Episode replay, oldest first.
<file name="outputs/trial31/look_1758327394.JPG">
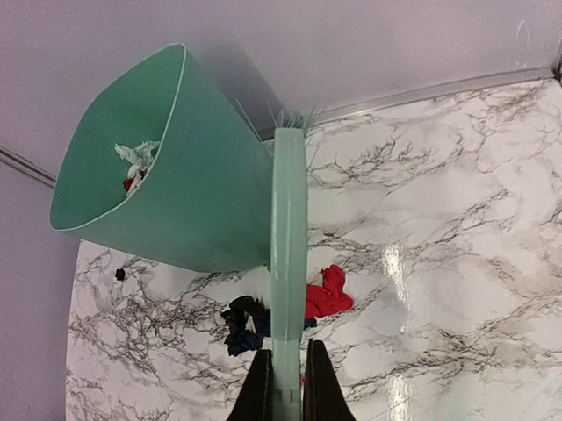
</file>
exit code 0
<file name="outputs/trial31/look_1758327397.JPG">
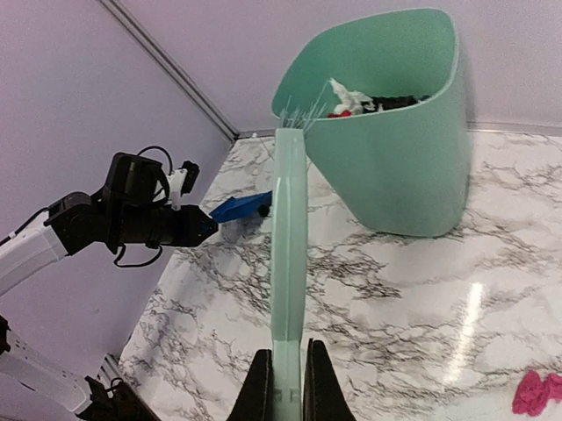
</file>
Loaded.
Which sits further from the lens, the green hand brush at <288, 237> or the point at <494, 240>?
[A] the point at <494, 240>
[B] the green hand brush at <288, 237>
[A] the point at <494, 240>
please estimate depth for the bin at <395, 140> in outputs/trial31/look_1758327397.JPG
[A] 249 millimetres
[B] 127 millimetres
[A] 249 millimetres
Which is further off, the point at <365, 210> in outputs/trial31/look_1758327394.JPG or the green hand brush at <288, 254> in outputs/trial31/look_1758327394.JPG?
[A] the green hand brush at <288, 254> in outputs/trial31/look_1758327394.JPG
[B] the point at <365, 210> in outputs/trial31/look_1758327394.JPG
[B] the point at <365, 210> in outputs/trial31/look_1758327394.JPG
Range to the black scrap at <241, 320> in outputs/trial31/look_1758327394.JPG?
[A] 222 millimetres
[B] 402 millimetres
[B] 402 millimetres
